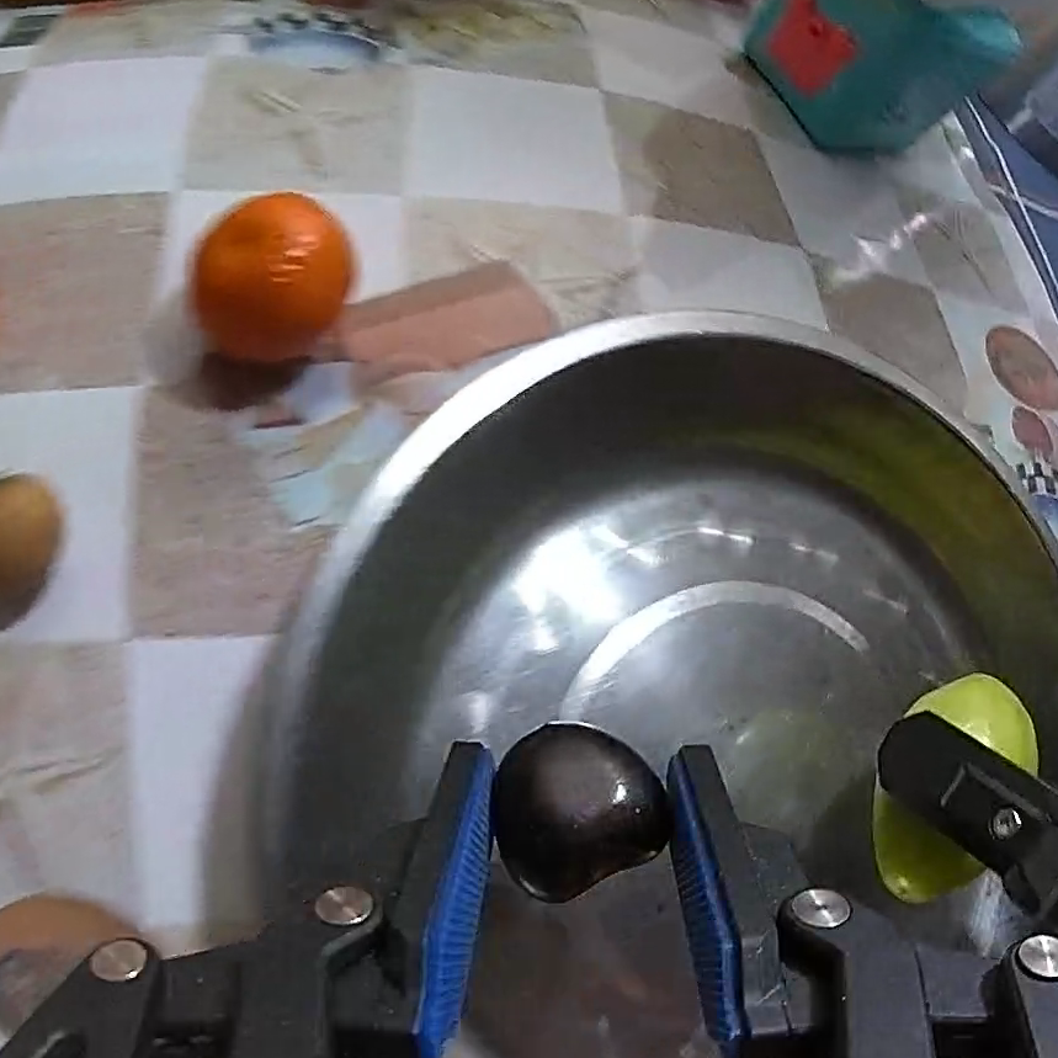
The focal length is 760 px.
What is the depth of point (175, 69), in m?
0.179
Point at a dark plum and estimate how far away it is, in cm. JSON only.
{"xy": [581, 827], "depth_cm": 11.3}
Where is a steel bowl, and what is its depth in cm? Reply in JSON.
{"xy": [437, 488], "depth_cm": 14.7}
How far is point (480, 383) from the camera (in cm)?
15.1
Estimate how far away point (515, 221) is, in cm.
20.3
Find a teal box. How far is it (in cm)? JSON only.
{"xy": [856, 57], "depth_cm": 22.3}
